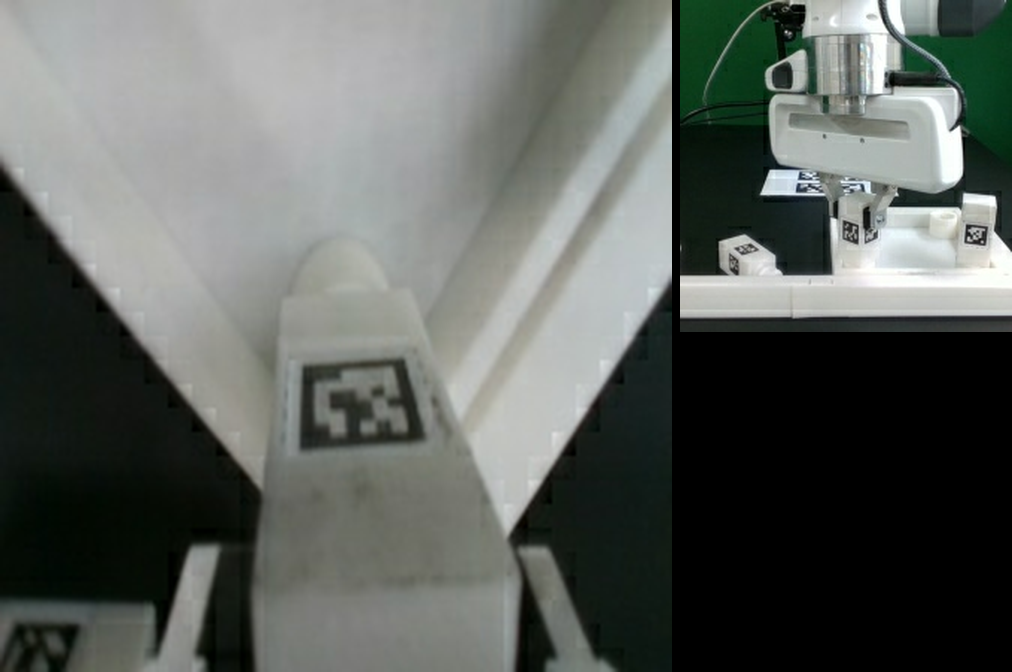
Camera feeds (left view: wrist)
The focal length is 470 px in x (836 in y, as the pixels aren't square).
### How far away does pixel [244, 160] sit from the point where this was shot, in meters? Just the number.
0.130

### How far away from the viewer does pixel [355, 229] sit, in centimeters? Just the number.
13.7

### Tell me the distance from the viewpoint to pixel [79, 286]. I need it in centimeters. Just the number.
13.6

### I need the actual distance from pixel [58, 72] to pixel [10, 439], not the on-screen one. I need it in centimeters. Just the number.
6.6

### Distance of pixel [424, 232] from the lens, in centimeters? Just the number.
13.8

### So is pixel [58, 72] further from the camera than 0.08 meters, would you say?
yes

